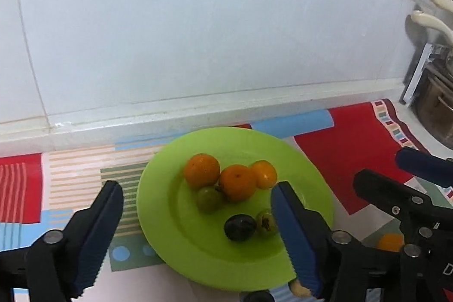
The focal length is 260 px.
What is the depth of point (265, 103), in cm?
37.5
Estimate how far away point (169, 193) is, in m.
0.279
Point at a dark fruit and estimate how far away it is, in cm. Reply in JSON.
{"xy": [239, 227], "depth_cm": 23.3}
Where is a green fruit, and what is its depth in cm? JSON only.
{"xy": [208, 198], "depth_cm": 26.1}
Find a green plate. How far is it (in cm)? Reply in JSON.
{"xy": [189, 239], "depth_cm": 24.0}
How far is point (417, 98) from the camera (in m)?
0.460
